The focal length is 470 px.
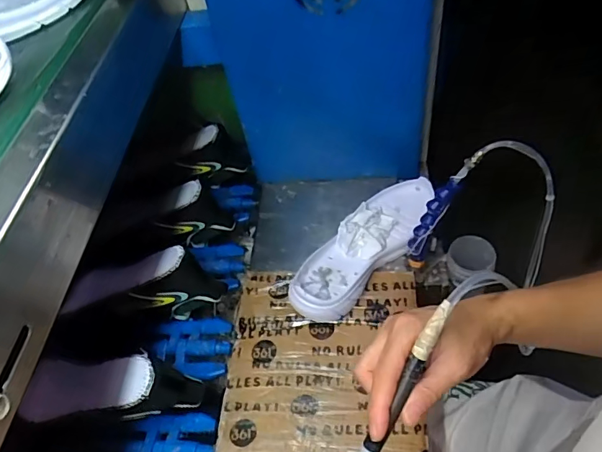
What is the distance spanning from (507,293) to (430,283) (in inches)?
12.80

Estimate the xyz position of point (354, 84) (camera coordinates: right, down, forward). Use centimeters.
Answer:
(8.3, -22.1, 72.7)

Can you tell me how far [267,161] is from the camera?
81.5 centimetres

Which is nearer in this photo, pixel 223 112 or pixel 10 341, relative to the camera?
pixel 10 341

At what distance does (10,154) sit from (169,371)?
1.119 ft

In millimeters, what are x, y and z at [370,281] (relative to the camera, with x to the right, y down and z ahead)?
(101, 81, 681)

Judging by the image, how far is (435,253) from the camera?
0.759m

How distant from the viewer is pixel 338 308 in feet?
2.047

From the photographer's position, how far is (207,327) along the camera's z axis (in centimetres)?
70.7

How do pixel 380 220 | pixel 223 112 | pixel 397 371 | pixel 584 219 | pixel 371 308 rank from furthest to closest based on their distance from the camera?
pixel 584 219, pixel 223 112, pixel 380 220, pixel 371 308, pixel 397 371

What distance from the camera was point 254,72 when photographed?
26.36 inches

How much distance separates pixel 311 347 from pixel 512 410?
0.889 feet

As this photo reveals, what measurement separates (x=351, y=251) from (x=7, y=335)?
47.7cm

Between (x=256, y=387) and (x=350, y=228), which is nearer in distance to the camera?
(x=256, y=387)

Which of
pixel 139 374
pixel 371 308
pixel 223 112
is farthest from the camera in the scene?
pixel 223 112

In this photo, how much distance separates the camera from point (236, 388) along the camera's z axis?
60.4 cm

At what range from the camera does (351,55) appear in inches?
26.52

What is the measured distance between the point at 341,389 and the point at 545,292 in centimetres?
27.9

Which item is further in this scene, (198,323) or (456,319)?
(198,323)

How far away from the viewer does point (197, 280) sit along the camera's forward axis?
0.667 meters

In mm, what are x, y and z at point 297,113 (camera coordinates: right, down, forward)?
(-5, -180, 748)

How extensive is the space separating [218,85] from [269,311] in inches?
14.98

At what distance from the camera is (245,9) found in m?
0.585
